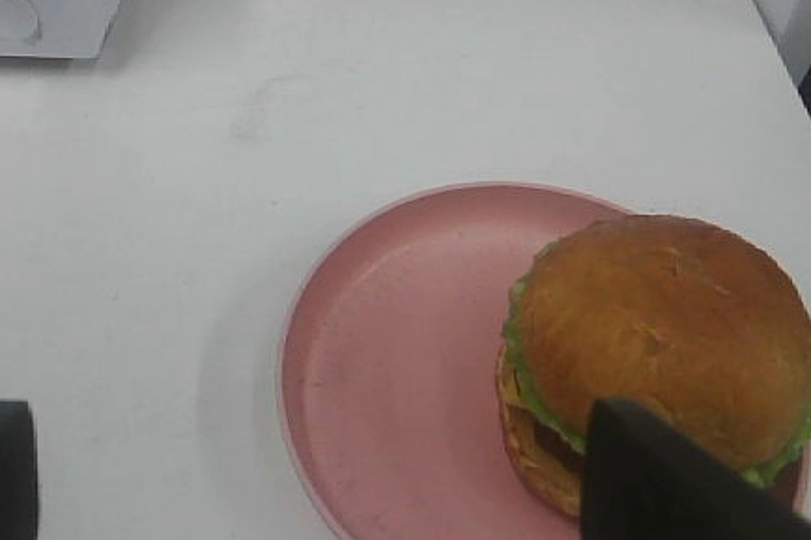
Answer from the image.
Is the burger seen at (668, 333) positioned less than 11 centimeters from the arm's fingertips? No.
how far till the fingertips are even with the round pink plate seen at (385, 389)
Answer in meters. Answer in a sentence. Only counting the approach direction, the round pink plate seen at (385, 389) is forward of the fingertip plane by 0.235 meters.
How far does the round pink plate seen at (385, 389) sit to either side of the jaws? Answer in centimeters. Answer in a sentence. Relative to the jaws, the side-to-side position of the round pink plate seen at (385, 389) is 3.5 centimeters to the right.
